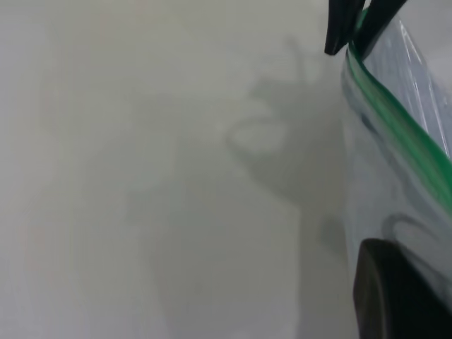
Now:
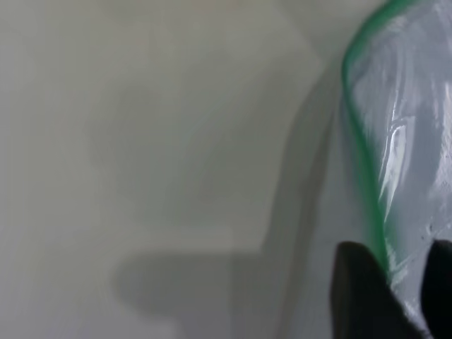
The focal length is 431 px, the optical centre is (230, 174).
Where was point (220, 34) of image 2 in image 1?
[230, 179]
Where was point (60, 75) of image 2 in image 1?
[126, 248]
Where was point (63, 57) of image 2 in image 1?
[125, 234]
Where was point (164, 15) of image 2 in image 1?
[187, 179]
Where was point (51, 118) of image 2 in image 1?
[128, 282]
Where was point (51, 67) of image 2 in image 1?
[119, 244]
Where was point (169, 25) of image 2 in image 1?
[192, 185]
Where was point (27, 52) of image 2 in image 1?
[100, 239]
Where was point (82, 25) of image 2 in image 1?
[133, 206]
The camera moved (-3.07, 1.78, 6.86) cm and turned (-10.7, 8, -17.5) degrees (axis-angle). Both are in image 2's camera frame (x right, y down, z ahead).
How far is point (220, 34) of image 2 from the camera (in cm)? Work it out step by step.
Match in image 1: (230, 179)
Lens distortion: small
Corrected for the turn = (230, 179) rotated by (10.7, -8, 17.5) degrees = (181, 89)
Disparity in y = 89 - 34 = 55 px
Pixels from centre = 89 - 174 = -85 px
Depth = (focal length * move down - pixels from centre * move ahead) / disparity = (431 * 1.78 - (-85) * 6.86) / 55 = (767.18 - (-583.1)) / 55 = 1350.28 / 55 = 24.6 cm
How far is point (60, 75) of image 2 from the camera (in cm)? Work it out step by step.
Match in image 1: (126, 248)
Lens distortion: small
Corrected for the turn = (126, 248) rotated by (10.7, -8, 17.5) degrees = (55, 124)
Disparity in y = 124 - 75 = 49 px
Pixels from centre = 124 - 174 = -50 px
Depth = (focal length * move down - pixels from centre * move ahead) / disparity = (431 * 1.78 - (-50) * 6.86) / 49 = (767.18 - (-343)) / 49 = 1110.18 / 49 = 22.7 cm
